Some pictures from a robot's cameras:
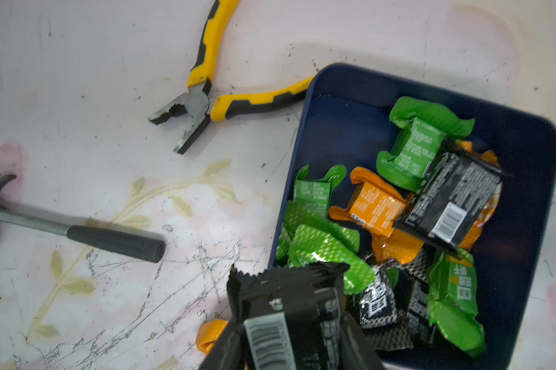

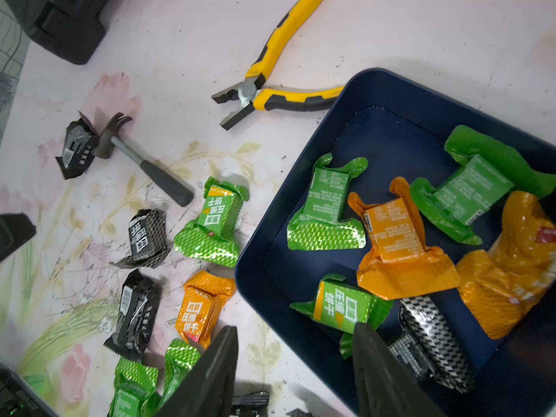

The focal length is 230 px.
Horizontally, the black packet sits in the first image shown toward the right.
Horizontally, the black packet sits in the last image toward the left.
